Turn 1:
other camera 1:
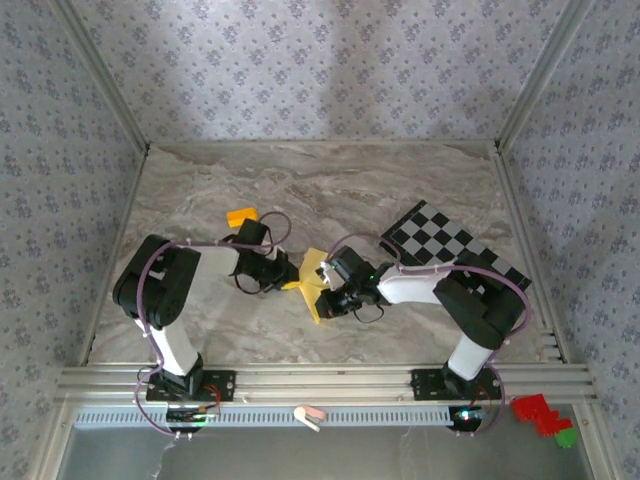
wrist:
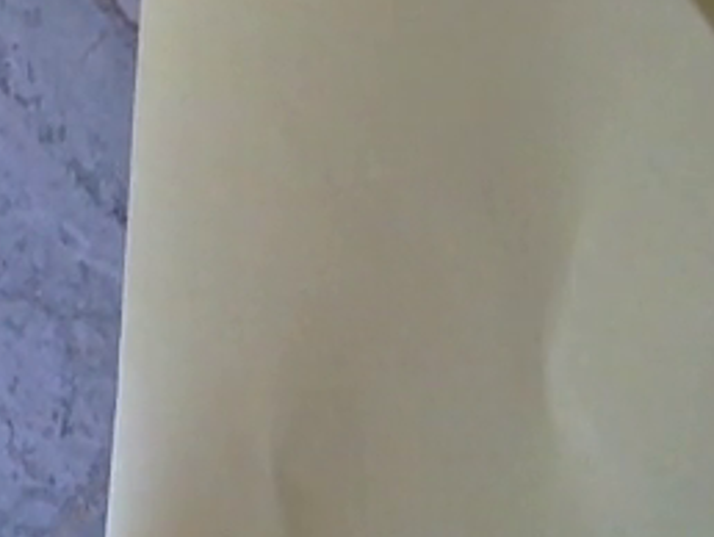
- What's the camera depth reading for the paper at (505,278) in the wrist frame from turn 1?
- about 74 millimetres
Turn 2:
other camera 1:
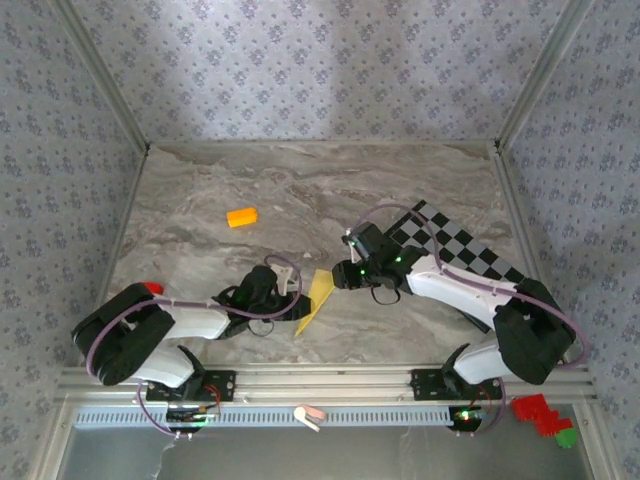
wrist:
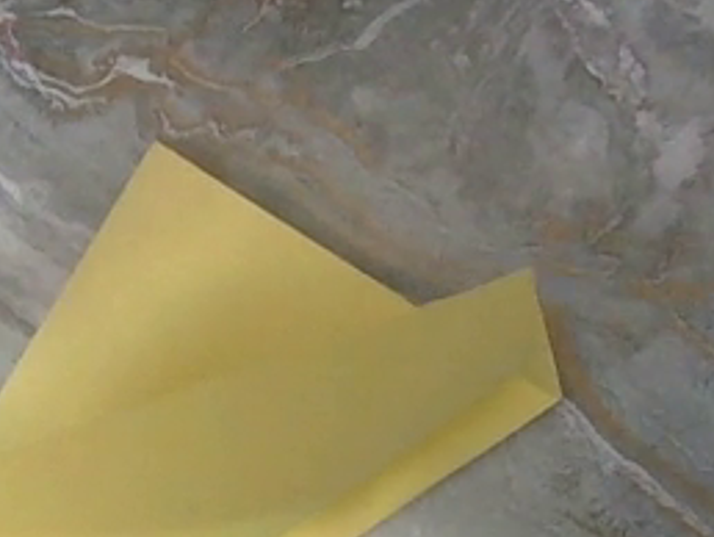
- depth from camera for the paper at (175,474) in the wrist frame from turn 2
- about 141 millimetres
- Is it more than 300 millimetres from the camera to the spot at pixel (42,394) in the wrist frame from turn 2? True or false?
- false
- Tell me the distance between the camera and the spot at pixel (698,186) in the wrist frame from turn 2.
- about 158 millimetres
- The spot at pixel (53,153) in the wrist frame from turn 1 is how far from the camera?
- about 94 millimetres
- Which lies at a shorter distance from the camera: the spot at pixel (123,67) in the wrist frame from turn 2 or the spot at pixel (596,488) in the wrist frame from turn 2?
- the spot at pixel (596,488) in the wrist frame from turn 2
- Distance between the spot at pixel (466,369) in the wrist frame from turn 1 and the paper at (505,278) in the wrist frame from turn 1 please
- about 7 millimetres
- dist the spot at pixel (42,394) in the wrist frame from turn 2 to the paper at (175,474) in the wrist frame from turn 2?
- about 47 millimetres
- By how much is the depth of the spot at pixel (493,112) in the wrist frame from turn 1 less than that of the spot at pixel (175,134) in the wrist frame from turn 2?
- 104 millimetres
